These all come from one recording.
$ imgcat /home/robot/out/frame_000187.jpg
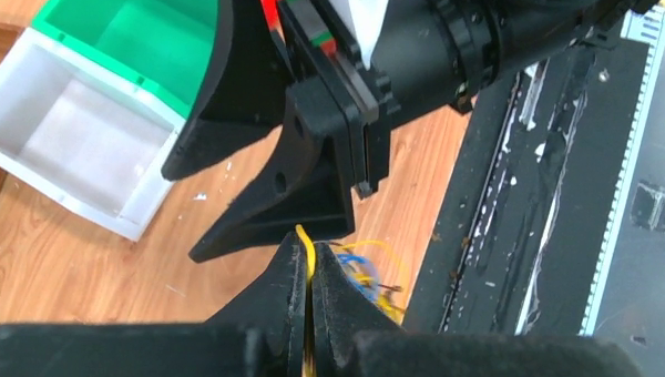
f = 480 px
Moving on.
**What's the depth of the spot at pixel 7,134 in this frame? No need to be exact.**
Roughly 0.45 metres

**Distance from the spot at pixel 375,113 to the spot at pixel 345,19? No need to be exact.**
Roughly 0.03 metres

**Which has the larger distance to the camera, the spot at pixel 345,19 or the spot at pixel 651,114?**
The spot at pixel 651,114

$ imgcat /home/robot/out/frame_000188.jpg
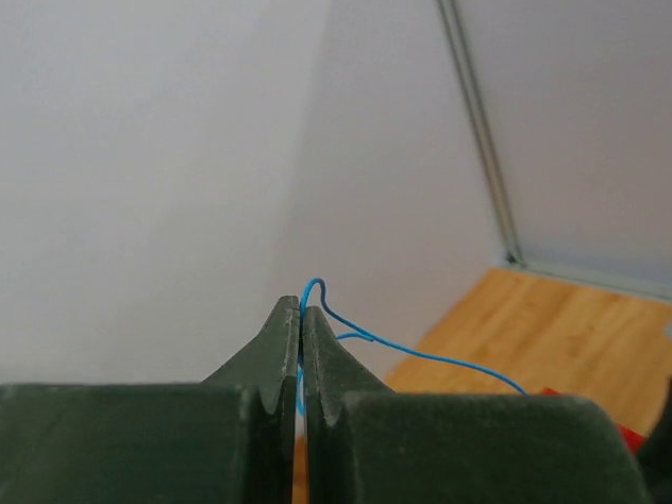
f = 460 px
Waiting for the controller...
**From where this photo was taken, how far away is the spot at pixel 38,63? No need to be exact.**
Roughly 0.51 metres

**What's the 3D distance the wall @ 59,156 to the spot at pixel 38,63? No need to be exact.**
Roughly 0.11 metres

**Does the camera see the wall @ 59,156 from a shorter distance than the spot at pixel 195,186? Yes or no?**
Yes

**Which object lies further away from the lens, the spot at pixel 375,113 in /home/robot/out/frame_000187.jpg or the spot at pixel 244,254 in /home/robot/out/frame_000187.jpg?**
The spot at pixel 244,254 in /home/robot/out/frame_000187.jpg

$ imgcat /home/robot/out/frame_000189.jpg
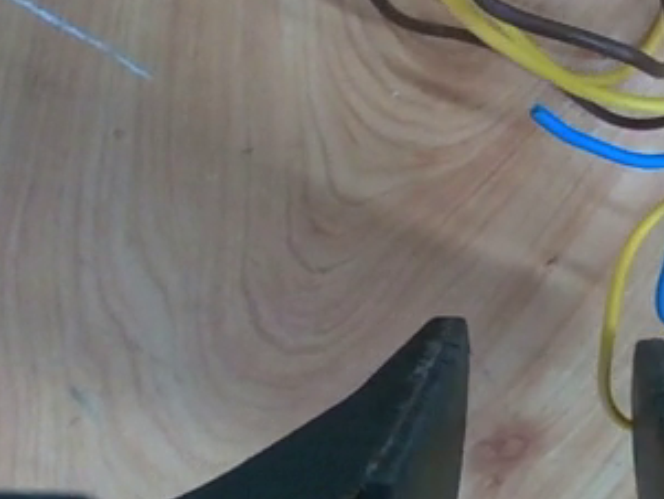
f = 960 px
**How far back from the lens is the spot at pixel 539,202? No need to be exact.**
Roughly 0.16 metres

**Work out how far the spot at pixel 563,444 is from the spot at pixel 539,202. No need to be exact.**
Roughly 0.05 metres

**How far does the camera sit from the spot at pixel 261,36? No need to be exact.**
Roughly 0.14 metres

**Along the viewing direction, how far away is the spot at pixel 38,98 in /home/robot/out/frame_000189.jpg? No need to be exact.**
Roughly 0.15 metres

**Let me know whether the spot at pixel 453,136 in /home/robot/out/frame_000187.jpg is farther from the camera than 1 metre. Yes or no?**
No

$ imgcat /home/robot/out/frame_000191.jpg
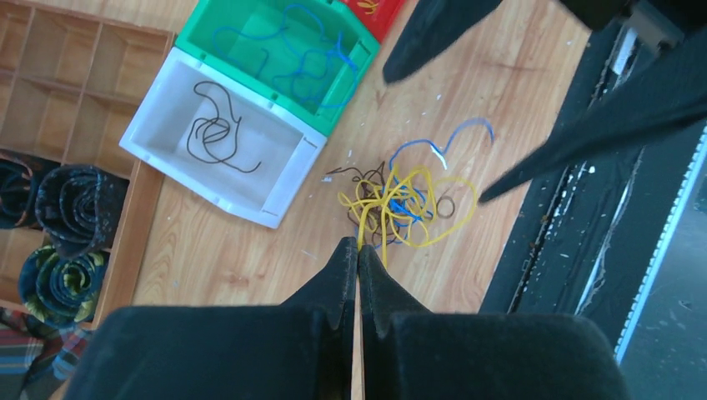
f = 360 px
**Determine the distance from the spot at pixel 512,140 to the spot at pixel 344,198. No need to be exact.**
Roughly 0.21 metres

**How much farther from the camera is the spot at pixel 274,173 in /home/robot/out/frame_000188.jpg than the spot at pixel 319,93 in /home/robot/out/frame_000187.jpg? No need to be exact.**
0.57 metres

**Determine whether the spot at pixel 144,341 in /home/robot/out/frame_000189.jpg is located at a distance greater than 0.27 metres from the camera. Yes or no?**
No

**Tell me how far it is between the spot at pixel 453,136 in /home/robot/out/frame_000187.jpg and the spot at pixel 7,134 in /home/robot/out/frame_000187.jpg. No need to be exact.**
Roughly 0.44 metres

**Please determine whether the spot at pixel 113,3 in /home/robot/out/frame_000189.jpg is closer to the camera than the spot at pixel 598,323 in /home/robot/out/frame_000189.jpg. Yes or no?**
Yes

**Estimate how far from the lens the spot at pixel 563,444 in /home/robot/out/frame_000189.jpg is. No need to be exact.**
Roughly 0.18 metres

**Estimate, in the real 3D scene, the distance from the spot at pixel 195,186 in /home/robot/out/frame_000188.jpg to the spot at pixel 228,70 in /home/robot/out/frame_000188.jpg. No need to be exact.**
Roughly 0.17 metres

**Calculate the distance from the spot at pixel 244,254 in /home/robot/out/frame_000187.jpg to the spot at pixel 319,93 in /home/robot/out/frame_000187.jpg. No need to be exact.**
Roughly 0.33 metres

